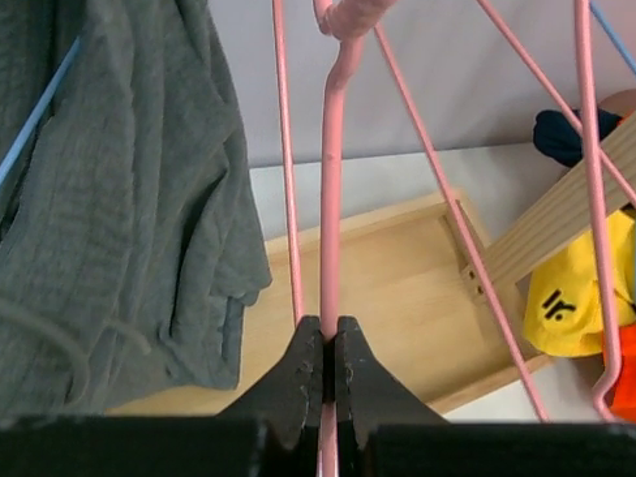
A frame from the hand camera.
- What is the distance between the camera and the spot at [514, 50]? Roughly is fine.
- Roughly 58 centimetres
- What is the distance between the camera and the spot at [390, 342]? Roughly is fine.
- Roughly 58 centimetres
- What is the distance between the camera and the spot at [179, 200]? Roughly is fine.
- Roughly 35 centimetres
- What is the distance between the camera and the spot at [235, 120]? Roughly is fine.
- Roughly 36 centimetres
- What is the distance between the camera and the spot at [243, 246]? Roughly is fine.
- Roughly 50 centimetres
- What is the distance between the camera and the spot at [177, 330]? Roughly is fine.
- Roughly 48 centimetres
